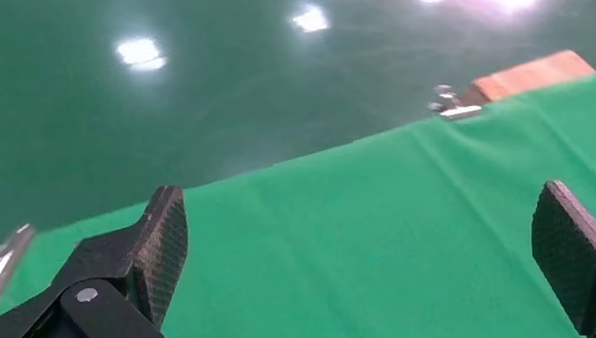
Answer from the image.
farthest of point x=212, y=270 and point x=486, y=161	Point x=486, y=161
lens-to-point x=313, y=203 distance	26 inches
viewer distance to point x=491, y=134	33 inches
point x=338, y=293 camera distance	23 inches
measured depth of point x=323, y=266	24 inches
point x=313, y=203 to point x=212, y=270 dist	6 inches
